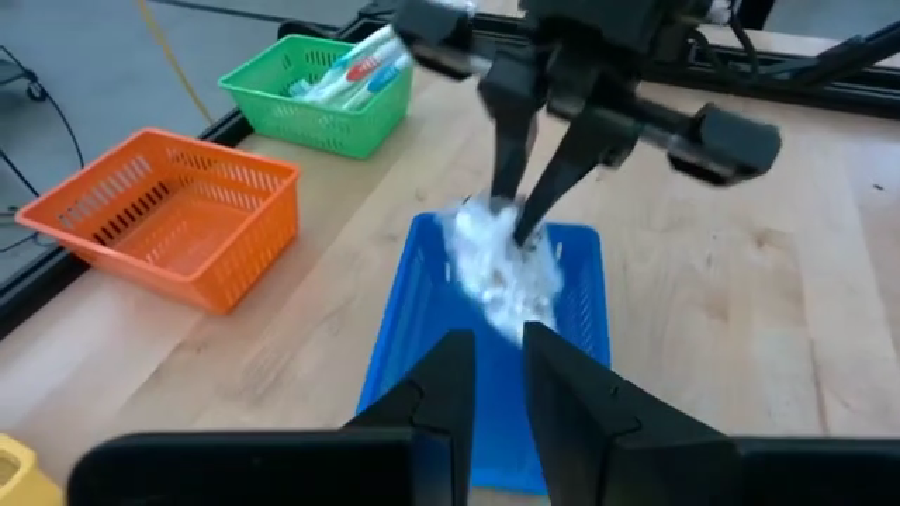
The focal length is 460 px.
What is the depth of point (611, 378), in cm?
7.5
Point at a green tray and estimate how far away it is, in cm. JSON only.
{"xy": [348, 132], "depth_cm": 38.9}
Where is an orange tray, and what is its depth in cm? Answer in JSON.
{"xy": [173, 212], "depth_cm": 36.8}
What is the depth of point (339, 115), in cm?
37.6
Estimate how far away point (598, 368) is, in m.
0.08
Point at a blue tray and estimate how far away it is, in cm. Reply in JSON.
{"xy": [429, 309], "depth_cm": 29.9}
